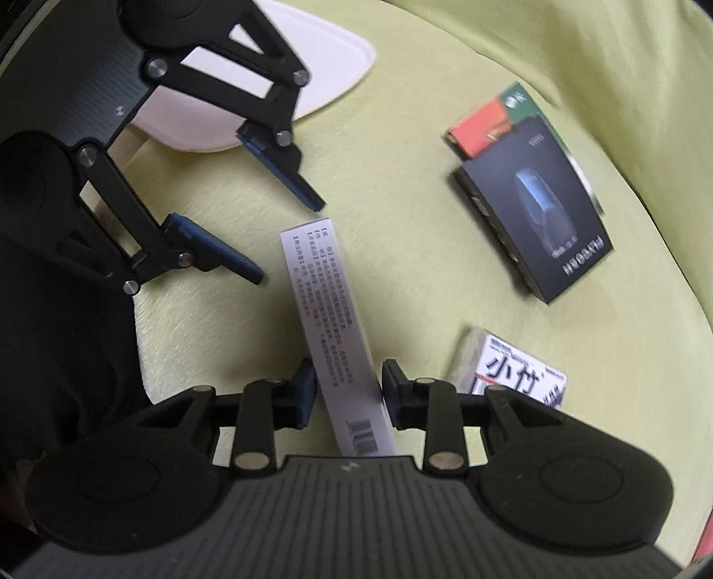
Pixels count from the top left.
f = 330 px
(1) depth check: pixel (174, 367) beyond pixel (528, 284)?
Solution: Nope
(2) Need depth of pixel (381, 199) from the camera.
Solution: 22.6cm
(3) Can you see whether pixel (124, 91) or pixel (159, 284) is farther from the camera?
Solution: Pixel (159, 284)
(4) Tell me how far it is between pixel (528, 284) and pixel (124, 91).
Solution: 27.7cm
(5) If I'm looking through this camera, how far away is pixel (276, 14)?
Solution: 26.9cm
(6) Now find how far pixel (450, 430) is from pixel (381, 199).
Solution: 18.4cm
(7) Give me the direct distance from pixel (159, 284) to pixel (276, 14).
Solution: 31.5cm
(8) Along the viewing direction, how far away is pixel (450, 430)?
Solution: 6.7cm
